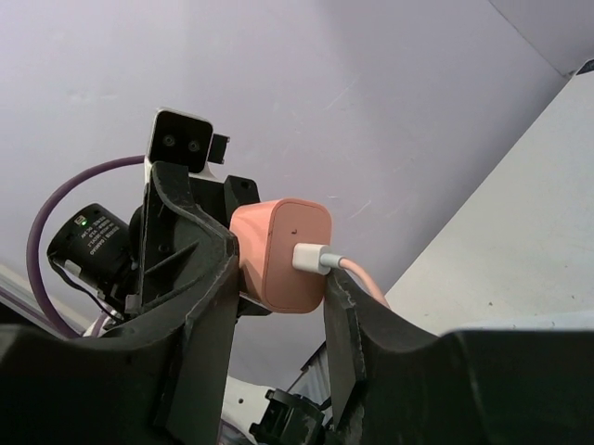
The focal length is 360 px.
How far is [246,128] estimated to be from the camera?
71.6cm

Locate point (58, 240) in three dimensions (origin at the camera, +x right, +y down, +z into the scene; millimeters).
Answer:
(-182, 10, 274)

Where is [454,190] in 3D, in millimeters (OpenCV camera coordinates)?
(334, -80, 769)

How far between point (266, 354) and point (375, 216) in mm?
386

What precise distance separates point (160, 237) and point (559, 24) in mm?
813

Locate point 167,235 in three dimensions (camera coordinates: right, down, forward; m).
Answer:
(-0.078, 0.005, 0.218)

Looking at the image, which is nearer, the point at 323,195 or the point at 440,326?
the point at 440,326

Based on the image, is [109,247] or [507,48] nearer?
[109,247]

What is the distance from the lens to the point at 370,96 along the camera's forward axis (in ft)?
2.385

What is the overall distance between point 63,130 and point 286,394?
2.031 feet

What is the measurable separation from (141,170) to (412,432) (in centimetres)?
72.7

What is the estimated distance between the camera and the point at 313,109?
0.722 meters

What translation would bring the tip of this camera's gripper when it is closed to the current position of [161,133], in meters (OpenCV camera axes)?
(-0.093, -0.086, 0.116)

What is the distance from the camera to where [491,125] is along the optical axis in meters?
0.754

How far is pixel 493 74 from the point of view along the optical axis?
73.8cm

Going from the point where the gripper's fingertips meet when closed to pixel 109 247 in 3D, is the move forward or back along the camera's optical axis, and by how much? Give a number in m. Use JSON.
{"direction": "forward", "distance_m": 0.132}

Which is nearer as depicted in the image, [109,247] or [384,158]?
[109,247]

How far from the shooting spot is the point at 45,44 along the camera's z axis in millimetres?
651

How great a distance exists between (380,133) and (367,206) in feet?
0.497

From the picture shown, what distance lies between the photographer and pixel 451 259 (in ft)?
2.092

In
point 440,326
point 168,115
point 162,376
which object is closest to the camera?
point 162,376

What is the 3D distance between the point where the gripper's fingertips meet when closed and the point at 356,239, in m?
0.636

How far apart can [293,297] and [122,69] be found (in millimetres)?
705

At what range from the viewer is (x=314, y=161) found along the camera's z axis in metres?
0.739

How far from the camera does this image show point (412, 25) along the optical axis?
711mm

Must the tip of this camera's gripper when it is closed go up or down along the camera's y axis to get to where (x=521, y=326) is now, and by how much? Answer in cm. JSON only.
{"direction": "down", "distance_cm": 10.1}

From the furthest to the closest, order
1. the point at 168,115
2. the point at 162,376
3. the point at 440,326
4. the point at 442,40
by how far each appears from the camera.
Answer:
the point at 442,40
the point at 440,326
the point at 168,115
the point at 162,376
